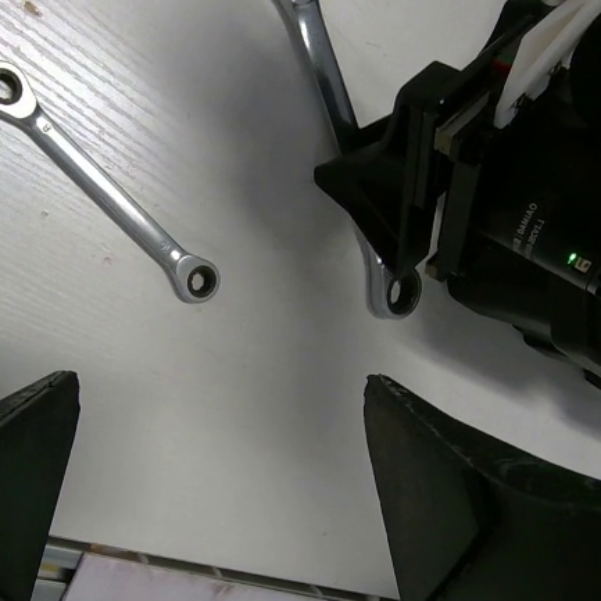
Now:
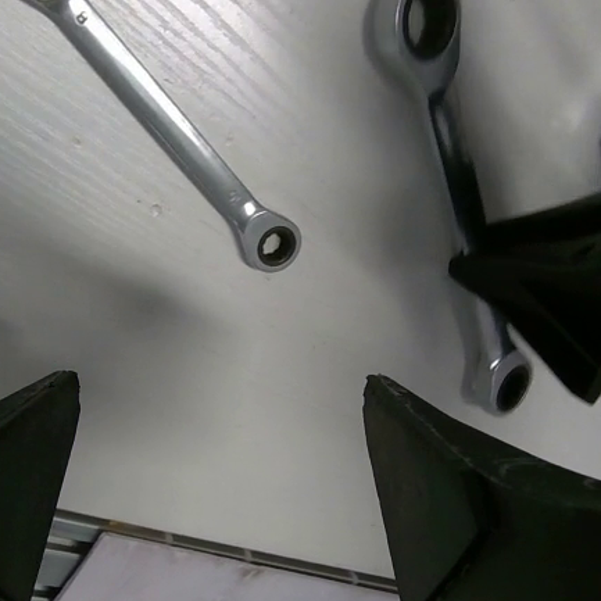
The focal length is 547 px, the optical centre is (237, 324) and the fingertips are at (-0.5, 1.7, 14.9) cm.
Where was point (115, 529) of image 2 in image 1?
[96, 551]
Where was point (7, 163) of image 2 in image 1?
out of view
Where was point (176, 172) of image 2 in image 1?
[120, 232]
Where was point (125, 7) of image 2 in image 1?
[74, 121]
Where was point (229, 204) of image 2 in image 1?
[162, 252]
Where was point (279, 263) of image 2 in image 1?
[205, 294]
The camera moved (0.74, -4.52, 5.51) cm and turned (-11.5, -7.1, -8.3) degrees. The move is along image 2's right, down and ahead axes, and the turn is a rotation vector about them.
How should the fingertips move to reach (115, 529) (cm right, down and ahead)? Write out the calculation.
In image 1: (96, 551)
Lens distortion: small
With the camera's turn undone = (96, 551) rotated by (11.5, 7.1, 8.3) degrees = (151, 411)
Disparity in y = 411 - 529 = -118 px
Pixels from centre = 411 - 324 = 87 px
Depth = (focal length * move down - pixels from centre * move ahead) / disparity = (547 * (-4.52) - 87 * 5.51) / (-118) = (-2472.44 - 479.37) / (-118) = -2951.81 / (-118) = 25.0 cm
Right of the camera = (x - centre x) * depth / focal length = (115 - 237) * 25.0 / 547 = -5.6 cm
Down from the camera = (y - centre y) * depth / focal length = (529 - 324) * 25.0 / 547 = 9.4 cm
From the fingertips = (right, down, depth) - fingertips = (-5.6, 9.4, 25.0) - (-0.5, 1.7, 14.9) = (-5.1, 7.7, 10.1) cm
Between the fingers? no
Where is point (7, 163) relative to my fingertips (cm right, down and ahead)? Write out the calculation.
In image 1: out of view, so can't triangulate
Estimated depth ~ 16.6 cm
Right of the camera = (x - centre x) * depth / focal length = (7 - 237) * 16.6 / 547 = -7.0 cm
Down from the camera = (y - centre y) * depth / focal length = (163 - 324) * 16.6 / 547 = -4.9 cm
From the fingertips = (right, down, depth) - fingertips = (-7.0, -4.9, 16.6) - (-0.5, 1.7, 14.9) = (-6.5, -6.6, 1.7) cm
Between the fingers? no
